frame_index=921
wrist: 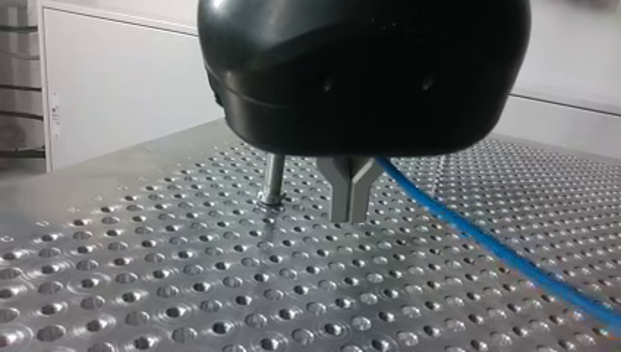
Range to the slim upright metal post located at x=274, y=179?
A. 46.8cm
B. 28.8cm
B. 28.8cm
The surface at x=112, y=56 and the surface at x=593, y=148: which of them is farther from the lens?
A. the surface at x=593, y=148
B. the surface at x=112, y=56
B. the surface at x=112, y=56
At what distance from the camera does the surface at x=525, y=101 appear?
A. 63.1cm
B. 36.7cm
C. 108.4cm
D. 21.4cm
C. 108.4cm
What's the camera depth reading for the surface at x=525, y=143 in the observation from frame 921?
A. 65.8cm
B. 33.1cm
A. 65.8cm
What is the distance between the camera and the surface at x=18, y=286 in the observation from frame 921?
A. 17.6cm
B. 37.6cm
A. 17.6cm
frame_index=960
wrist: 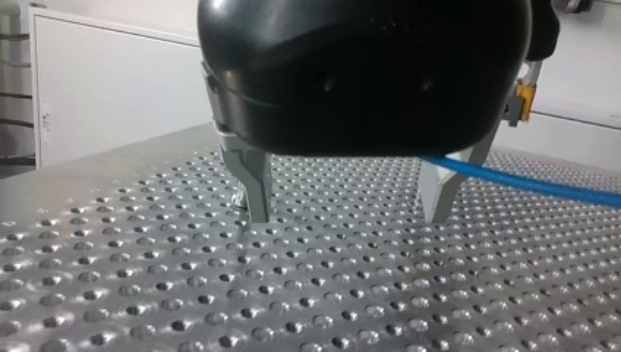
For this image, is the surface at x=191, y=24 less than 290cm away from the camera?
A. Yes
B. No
A. Yes
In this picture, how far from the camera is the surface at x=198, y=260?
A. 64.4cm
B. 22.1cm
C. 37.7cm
B. 22.1cm
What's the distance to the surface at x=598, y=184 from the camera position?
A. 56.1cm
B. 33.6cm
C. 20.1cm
A. 56.1cm
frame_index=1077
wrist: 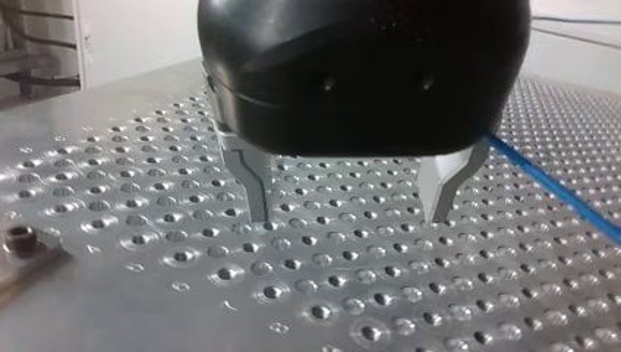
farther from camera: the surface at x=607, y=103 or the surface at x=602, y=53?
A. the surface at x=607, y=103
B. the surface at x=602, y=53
B. the surface at x=602, y=53
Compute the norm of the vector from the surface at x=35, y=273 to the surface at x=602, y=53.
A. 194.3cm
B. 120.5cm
B. 120.5cm
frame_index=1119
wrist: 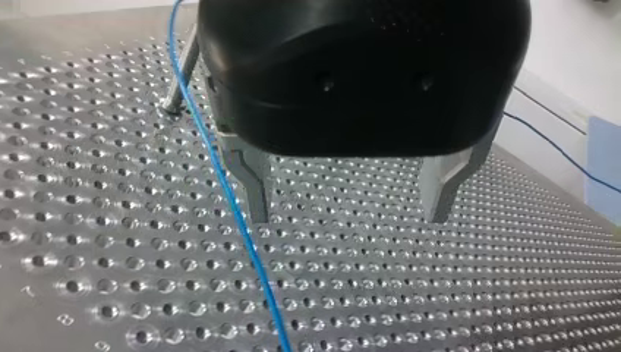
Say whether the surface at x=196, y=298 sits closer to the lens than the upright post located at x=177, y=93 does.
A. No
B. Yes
B. Yes
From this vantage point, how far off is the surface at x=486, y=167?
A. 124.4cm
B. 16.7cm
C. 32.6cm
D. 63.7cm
D. 63.7cm
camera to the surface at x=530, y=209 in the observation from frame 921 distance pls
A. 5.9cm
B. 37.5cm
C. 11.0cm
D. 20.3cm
B. 37.5cm
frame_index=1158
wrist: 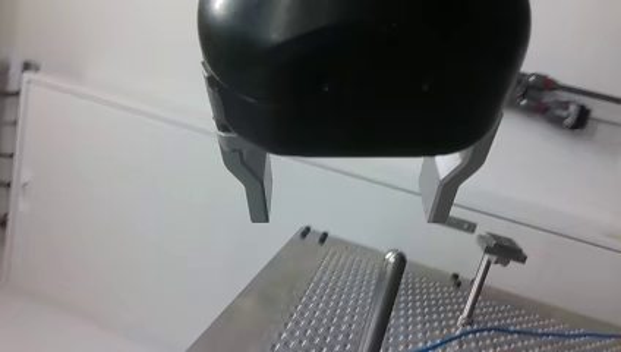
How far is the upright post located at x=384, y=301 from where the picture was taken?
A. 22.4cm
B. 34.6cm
A. 22.4cm
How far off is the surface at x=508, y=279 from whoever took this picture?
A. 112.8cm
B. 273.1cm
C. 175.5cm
A. 112.8cm
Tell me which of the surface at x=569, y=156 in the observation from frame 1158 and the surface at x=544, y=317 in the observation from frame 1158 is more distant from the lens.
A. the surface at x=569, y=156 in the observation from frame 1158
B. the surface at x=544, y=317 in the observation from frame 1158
A. the surface at x=569, y=156 in the observation from frame 1158
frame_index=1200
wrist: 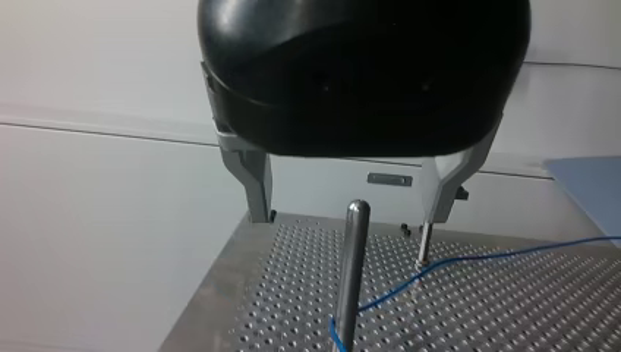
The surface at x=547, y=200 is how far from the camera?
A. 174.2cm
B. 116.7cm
B. 116.7cm
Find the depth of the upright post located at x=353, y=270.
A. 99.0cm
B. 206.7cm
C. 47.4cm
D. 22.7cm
D. 22.7cm
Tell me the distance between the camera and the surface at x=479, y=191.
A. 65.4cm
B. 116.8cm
B. 116.8cm
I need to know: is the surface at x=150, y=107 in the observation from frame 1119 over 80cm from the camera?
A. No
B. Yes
A. No
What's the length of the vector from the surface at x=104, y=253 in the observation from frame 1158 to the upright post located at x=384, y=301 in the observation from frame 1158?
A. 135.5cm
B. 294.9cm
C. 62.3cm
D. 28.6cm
A. 135.5cm
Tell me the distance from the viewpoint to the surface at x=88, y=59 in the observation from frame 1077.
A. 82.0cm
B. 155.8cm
B. 155.8cm
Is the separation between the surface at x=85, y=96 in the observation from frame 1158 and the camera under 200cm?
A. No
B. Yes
B. Yes
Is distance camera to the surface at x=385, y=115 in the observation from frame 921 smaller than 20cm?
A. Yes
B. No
A. Yes
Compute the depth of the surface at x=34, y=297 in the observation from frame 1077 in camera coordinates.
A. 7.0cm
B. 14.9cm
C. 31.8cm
B. 14.9cm
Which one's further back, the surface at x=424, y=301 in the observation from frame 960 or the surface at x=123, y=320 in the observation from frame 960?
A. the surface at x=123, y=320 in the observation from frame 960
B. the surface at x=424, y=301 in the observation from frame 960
B. the surface at x=424, y=301 in the observation from frame 960
